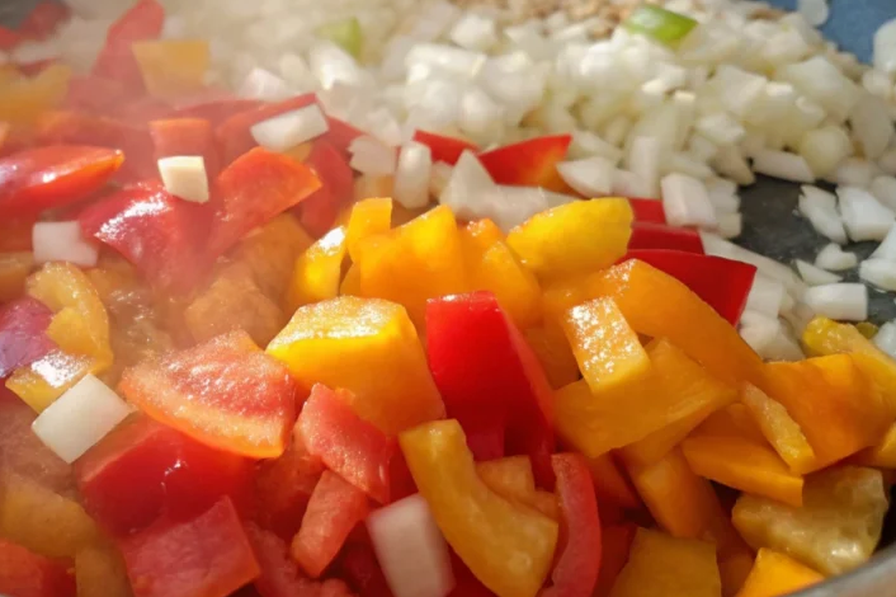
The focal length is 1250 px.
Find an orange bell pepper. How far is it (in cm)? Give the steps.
Location: (480, 516)
Endpoints: (413, 429), (537, 591)
Apparent span = √((537 − 413)² + (591 − 429)²) = 204 px
True span ≈ 3.8 cm
Distance = focal length × true span / apparent span = 1250 × 3.8 / 204 = 23.3 cm
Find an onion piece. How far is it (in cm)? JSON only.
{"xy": [411, 554], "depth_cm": 23.1}
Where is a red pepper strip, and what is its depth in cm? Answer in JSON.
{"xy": [574, 549], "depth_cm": 23.2}
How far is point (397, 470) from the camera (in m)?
0.243
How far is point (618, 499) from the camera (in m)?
0.252
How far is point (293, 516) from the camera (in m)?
0.242
